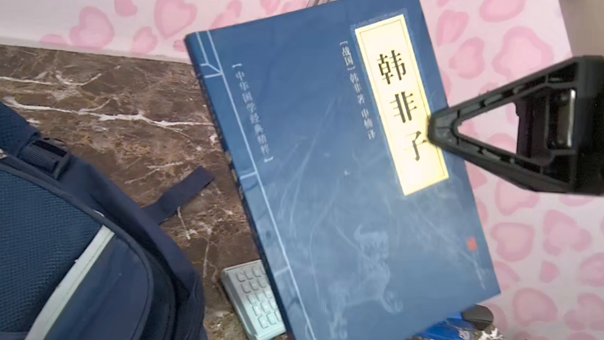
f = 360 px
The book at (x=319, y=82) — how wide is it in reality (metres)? 0.116 metres
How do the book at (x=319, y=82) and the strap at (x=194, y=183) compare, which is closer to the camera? The book
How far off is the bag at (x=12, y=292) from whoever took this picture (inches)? 8.7 inches
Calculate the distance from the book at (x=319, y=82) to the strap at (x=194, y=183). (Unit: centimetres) 29.5 centimetres
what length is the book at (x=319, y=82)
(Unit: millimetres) 178 millimetres
